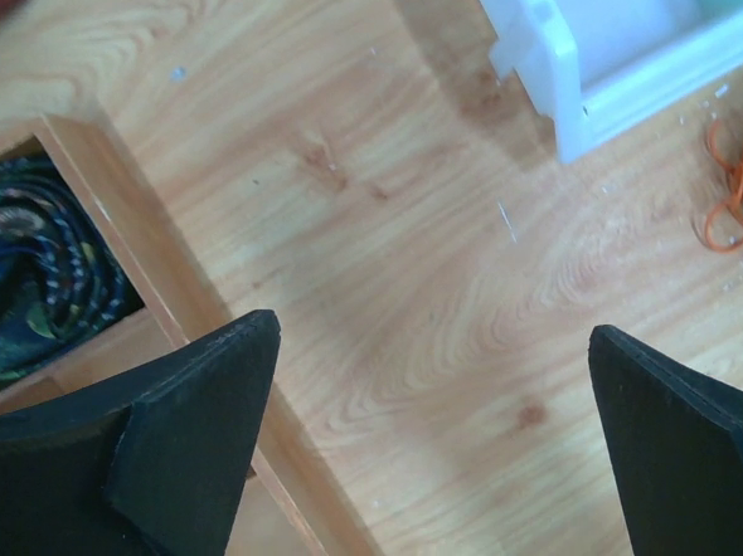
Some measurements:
Is the wooden organiser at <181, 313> on the left or right of the gripper as seen in the photo?
=> left
Looking at this frame, how far are the fingertips from the white bin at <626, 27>, in centimetres?
=> 20.8
Is the plaid cloth at <10, 286> to your left, gripper-wise?
=> Yes.
Distance of the plaid cloth at <10, 286> from the lens, in centimetres?
=> 20.4
Question for the scene: gripper goes 2.2 cm ahead in its facing direction — is the wooden organiser still beyond it?
=> Yes.
